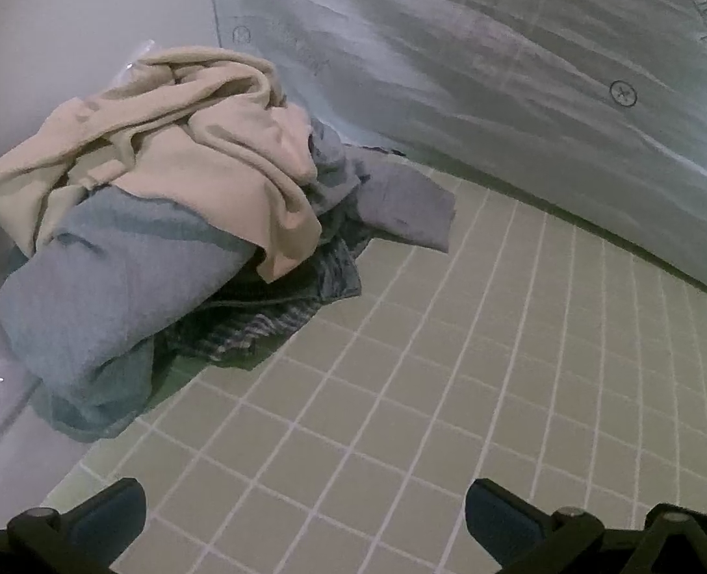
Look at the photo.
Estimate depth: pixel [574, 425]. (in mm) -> 316 millimetres
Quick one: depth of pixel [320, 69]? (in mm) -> 638 millimetres
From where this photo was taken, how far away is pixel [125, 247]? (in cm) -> 29.5 centimetres
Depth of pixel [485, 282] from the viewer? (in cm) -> 44.1 centimetres
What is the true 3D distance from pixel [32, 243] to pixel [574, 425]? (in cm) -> 43.3 centimetres
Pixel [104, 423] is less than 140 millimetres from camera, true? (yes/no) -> no
